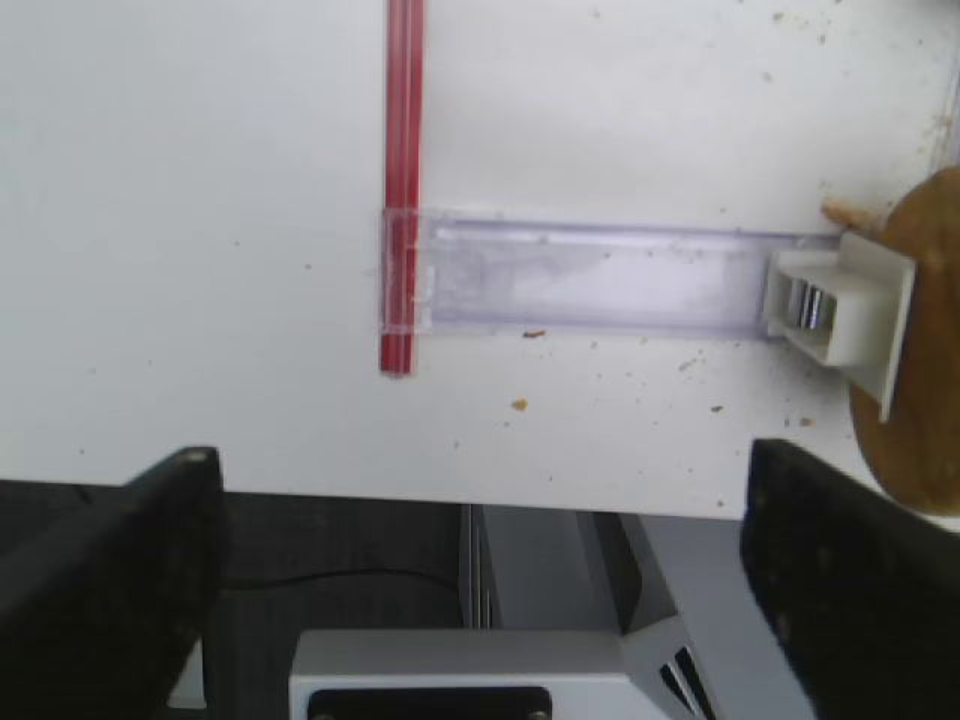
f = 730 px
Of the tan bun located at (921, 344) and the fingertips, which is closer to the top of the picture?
The tan bun located at (921, 344) is closer to the top edge than the fingertips.

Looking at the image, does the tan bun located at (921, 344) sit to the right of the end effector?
yes

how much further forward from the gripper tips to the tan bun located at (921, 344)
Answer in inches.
The tan bun located at (921, 344): 2.4 inches.

